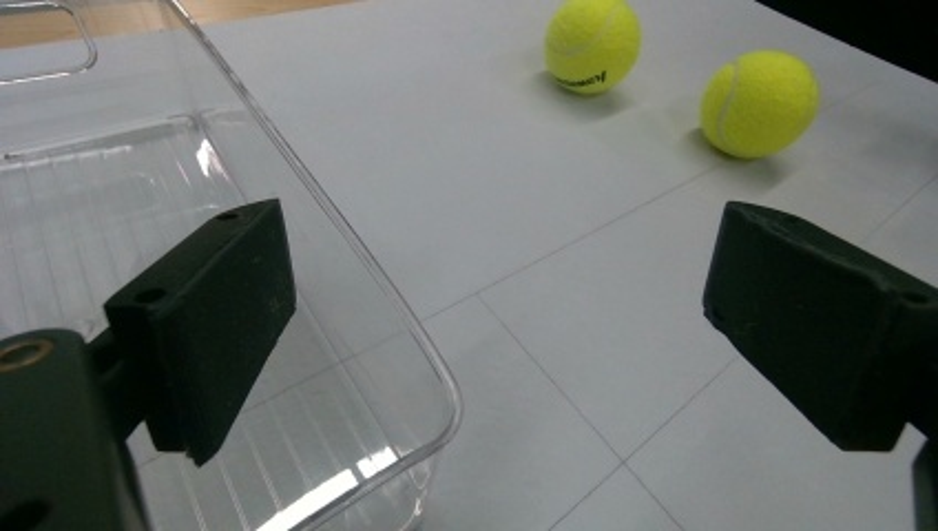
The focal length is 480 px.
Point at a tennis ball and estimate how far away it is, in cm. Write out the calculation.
Pixel: (593, 32)
Endpoints: (545, 46), (638, 46)
Apparent size = 638 − 545 = 93 px
True size ≈ 6.2 cm
Depth = focal length × true size ÷ apparent size = 480 × 6.2 ÷ 93 = 32.0 cm
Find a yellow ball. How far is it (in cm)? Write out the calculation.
Pixel: (764, 94)
Endpoints: (758, 51), (758, 155)
Apparent size = 155 − 51 = 104 px
True size ≈ 6.3 cm
Depth = focal length × true size ÷ apparent size = 480 × 6.3 ÷ 104 = 29.1 cm
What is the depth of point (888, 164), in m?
0.360
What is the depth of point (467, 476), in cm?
16.6
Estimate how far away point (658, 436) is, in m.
0.187
